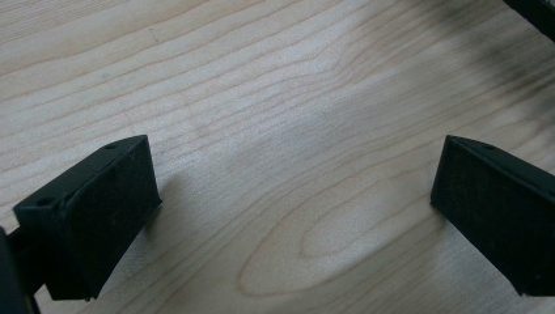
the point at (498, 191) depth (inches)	2.8
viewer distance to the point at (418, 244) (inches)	4.1
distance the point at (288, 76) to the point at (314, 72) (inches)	0.5
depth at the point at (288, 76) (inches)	5.1
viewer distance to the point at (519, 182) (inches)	2.5
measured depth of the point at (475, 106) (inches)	4.8
